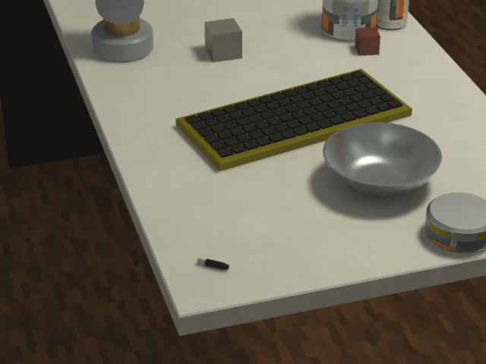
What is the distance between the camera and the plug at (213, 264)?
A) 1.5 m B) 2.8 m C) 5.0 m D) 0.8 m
A
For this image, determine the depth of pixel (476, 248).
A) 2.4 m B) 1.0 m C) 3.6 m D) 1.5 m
D
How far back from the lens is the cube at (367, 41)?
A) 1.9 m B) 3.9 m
A
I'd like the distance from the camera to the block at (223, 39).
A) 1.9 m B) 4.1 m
A
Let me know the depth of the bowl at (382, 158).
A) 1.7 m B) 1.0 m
A
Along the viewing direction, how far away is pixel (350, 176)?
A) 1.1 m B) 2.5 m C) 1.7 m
C
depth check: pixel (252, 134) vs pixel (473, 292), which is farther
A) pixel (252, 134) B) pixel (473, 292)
B
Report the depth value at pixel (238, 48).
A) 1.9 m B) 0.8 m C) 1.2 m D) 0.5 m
A
